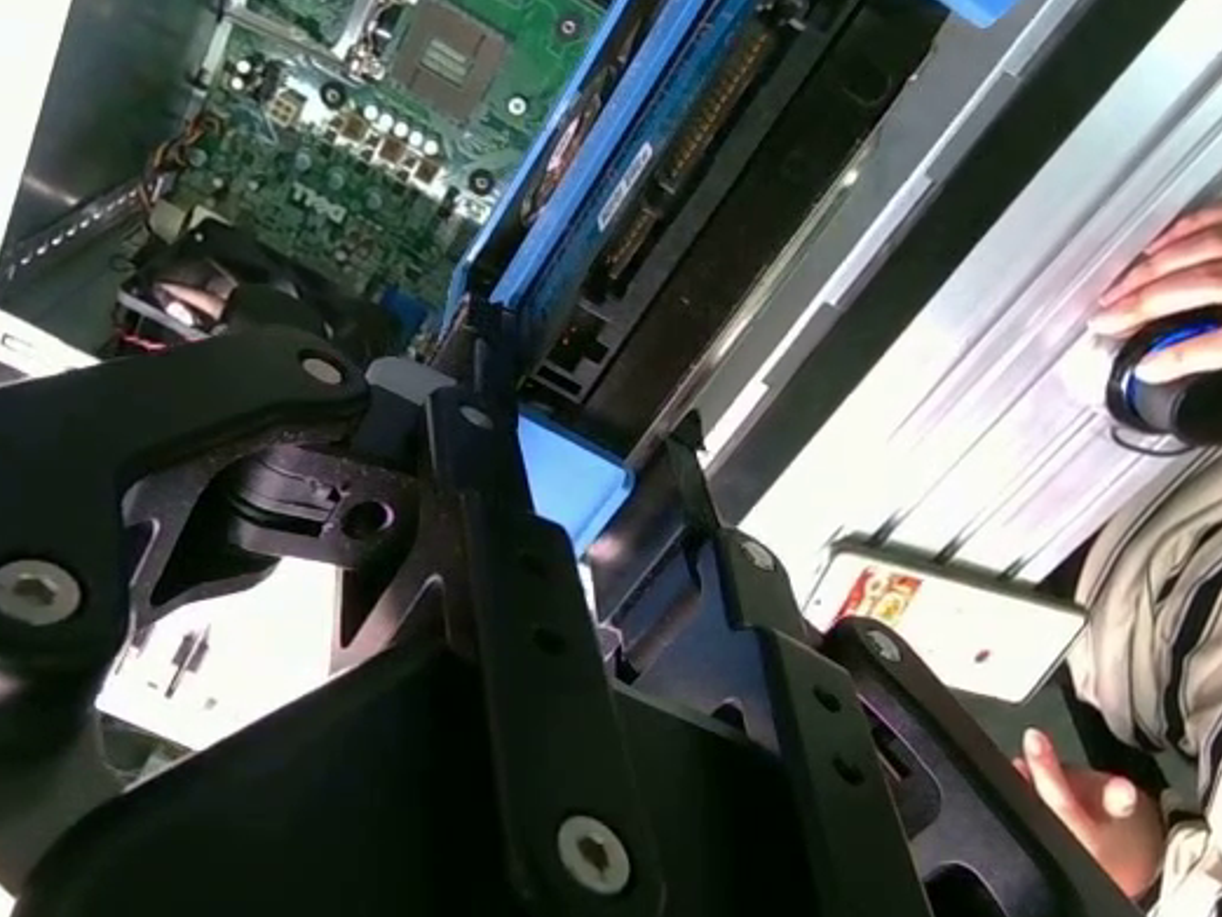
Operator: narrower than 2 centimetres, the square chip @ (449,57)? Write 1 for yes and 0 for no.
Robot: 0
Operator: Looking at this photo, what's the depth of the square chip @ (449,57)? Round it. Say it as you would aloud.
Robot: Thirty-nine centimetres.
